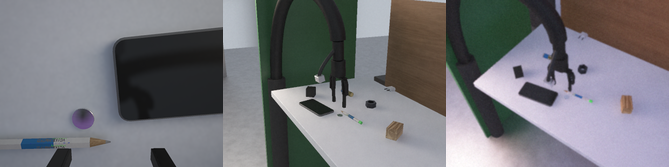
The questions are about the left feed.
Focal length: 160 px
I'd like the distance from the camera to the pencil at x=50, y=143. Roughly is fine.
roughly 15 cm
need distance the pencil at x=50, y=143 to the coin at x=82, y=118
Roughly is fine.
roughly 4 cm
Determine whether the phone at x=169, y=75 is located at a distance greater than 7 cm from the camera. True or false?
true
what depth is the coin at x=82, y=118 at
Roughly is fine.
roughly 15 cm
